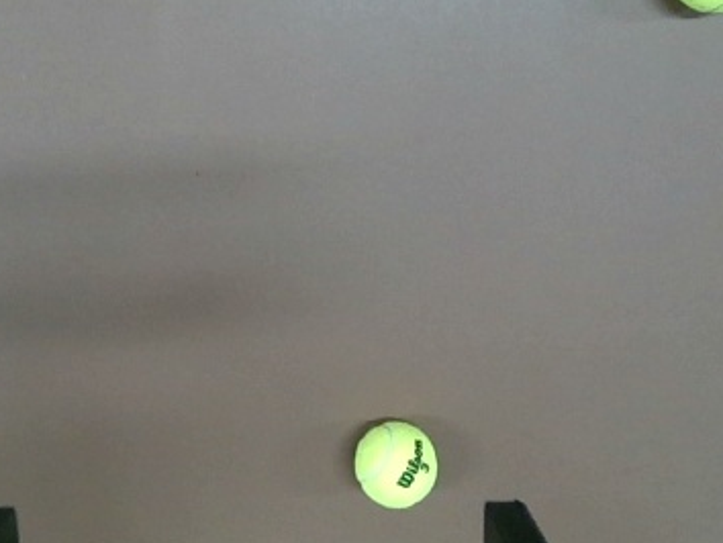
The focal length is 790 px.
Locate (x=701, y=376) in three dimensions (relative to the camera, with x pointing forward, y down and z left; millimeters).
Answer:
(702, 89, -290)

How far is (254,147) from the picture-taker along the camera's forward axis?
0.619 metres

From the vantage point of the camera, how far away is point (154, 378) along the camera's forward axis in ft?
2.207

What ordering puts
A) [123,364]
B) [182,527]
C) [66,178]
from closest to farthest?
[66,178]
[123,364]
[182,527]

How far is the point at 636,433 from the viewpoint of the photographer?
71.5cm

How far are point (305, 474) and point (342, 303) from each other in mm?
164

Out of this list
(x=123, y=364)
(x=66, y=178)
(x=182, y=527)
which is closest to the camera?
(x=66, y=178)

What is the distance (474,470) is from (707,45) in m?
0.401

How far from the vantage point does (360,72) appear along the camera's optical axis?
1.992ft

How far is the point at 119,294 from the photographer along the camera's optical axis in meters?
0.649

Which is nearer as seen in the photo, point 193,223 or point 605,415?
point 193,223

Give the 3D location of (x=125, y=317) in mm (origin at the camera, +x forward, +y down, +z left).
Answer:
(655, 38, 198)

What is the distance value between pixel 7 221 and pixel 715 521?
67.4cm

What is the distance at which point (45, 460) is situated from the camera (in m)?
0.690

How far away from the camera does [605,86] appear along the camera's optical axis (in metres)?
0.623

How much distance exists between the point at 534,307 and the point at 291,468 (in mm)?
254

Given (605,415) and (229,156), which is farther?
(605,415)

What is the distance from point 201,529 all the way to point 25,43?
446mm

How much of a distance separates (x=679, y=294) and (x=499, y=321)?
15.1 cm

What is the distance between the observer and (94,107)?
601 mm

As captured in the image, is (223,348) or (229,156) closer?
(229,156)

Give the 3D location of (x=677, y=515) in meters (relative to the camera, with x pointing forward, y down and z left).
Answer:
(0.742, 0.219, -0.283)

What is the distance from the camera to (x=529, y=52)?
61.1cm
